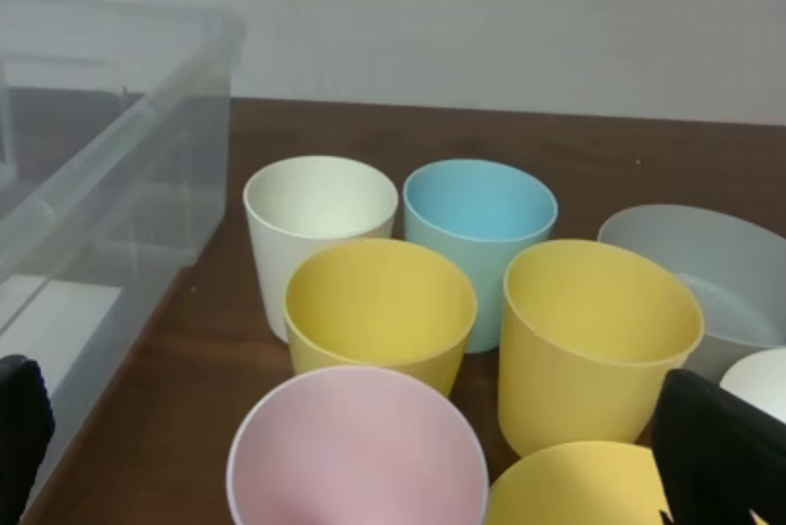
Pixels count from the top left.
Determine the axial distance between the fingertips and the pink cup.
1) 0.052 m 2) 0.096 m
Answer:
2
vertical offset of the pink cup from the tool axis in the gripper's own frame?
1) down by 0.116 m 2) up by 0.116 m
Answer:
1
